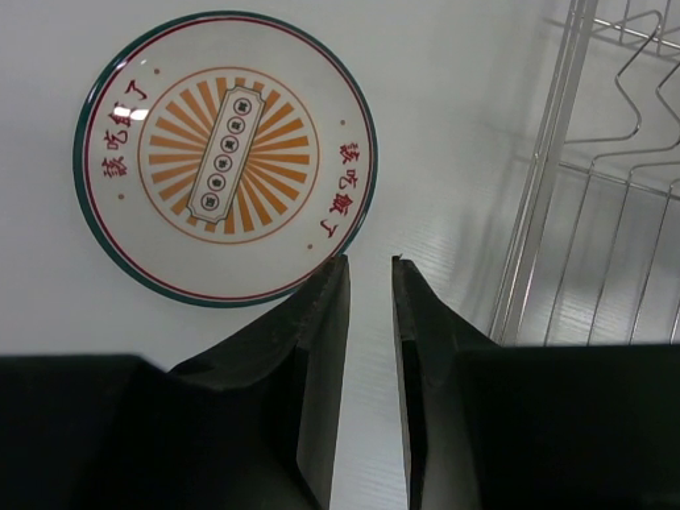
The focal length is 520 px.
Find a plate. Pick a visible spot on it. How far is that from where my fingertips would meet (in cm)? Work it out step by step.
Where the fingertips would meet: at (367, 269), depth ≈ 14.9 cm
Plate: at (226, 148), depth ≈ 35.8 cm
Ahead = object depth - fingertip depth = 35.8 - 14.9 = 20.9 cm
Right of the fingertips ≈ -10.8 cm
Down from the fingertips ≈ -5.8 cm
Distance = √(ahead² + right² + down²) = √(20.9² + (-10.8)² + (-5.8)²) = 24.2 cm
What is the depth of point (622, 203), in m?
0.380
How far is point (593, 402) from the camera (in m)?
0.032
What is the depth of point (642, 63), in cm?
39.0
